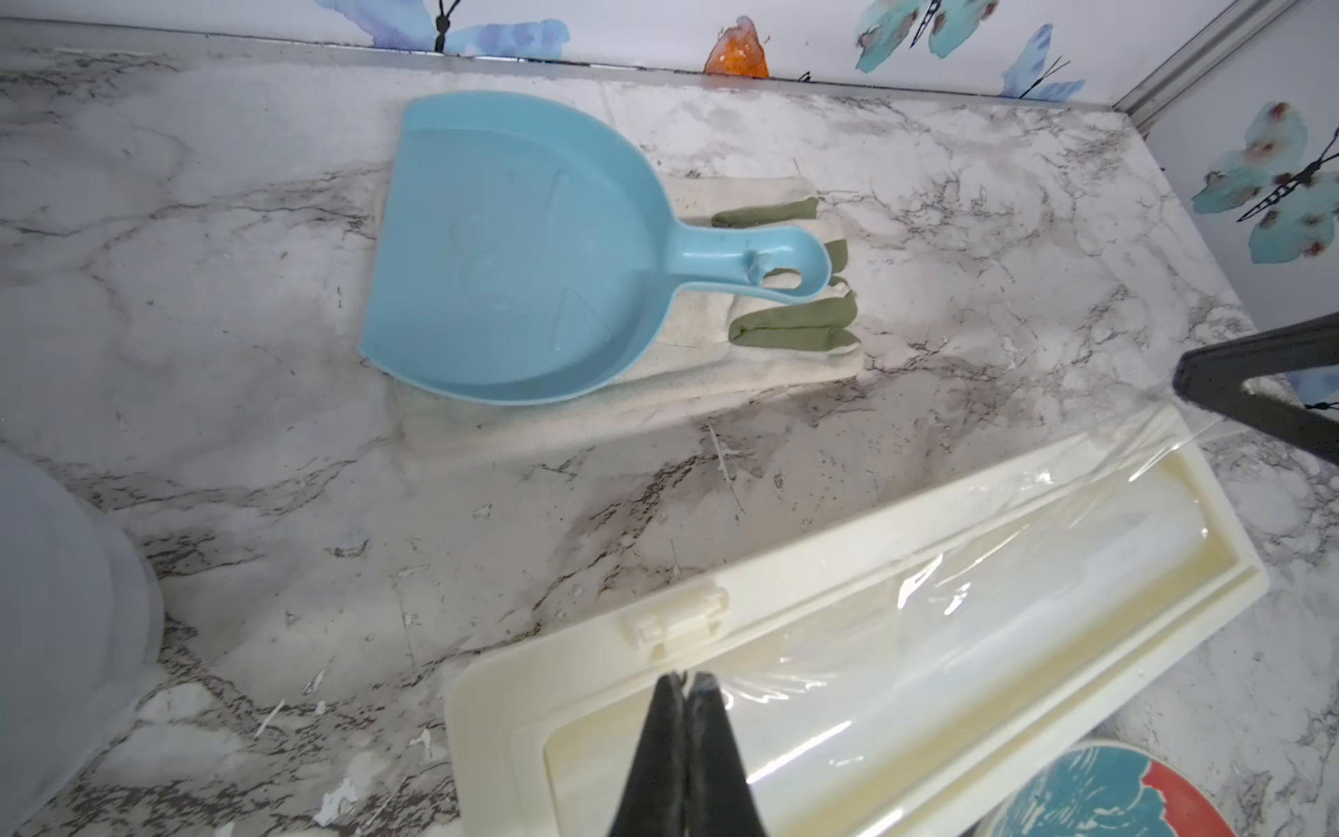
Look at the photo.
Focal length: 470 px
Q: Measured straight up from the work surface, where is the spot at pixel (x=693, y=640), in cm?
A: 8.1
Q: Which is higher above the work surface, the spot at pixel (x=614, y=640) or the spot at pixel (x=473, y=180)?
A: spot at pixel (x=614, y=640)
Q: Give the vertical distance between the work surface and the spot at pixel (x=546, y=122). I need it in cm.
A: 3.2
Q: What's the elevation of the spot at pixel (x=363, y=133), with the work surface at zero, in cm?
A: 0.0
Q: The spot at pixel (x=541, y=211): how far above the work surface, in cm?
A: 1.6
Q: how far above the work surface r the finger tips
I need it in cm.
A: 11.3
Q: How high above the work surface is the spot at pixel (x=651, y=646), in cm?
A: 8.2
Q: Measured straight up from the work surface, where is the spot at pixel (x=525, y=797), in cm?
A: 7.8
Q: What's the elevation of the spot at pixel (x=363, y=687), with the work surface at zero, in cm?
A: 0.0
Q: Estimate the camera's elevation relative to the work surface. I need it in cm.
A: 21.5
